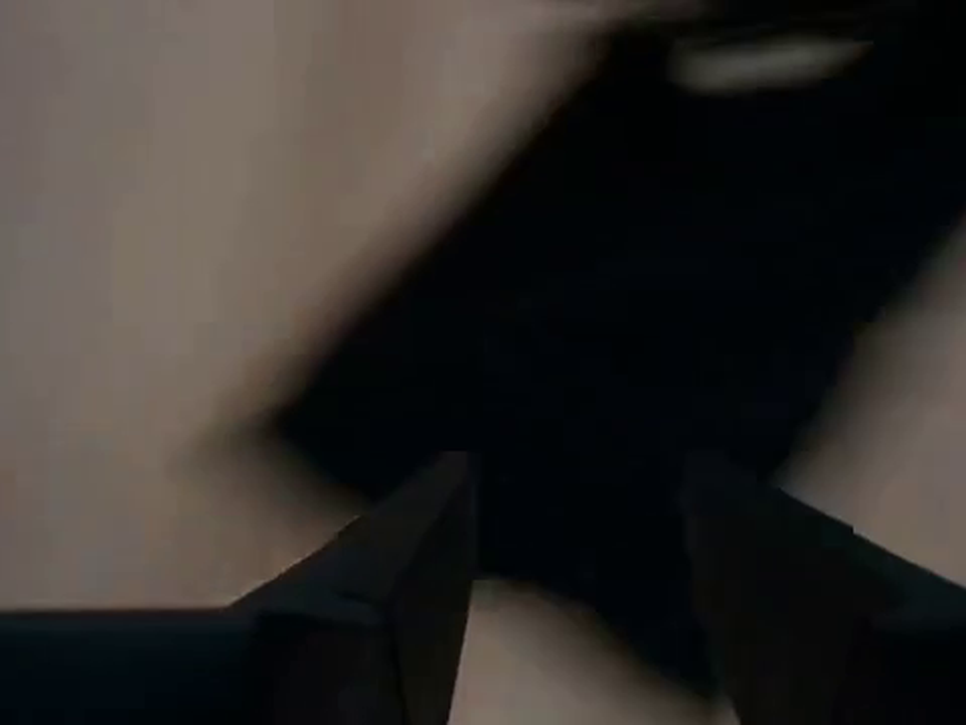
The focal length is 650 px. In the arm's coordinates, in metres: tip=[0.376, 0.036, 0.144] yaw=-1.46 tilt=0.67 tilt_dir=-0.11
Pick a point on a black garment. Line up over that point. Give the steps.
Black garment: pixel (618, 325)
Where the gripper would land: (503, 532)
Error right in the picture ≈ 0.045 m
Error up in the picture ≈ 0.081 m
Picture right, in the arm's axes = (cos(yaw), sin(yaw)) = (cos(-1.46), sin(-1.46)) = (0.111, -0.994)
Picture up, in the arm's axes = (-sin(yaw), cos(yaw)) = (0.994, 0.111)
Move = error right × picture right + error up × picture up = 0.045 × (0.111, -0.994) + 0.081 × (0.994, 0.111) = (0.086, -0.036) m
Target = tip + move = (0.376, 0.036) + (0.086, -0.036) = (0.462, 0.000) m
Distance to move = √(0.086² + (-0.036)²) = 0.093 m
Lined up before the move (within 0.02 m)? 0.093 ≥ 0.02, so no
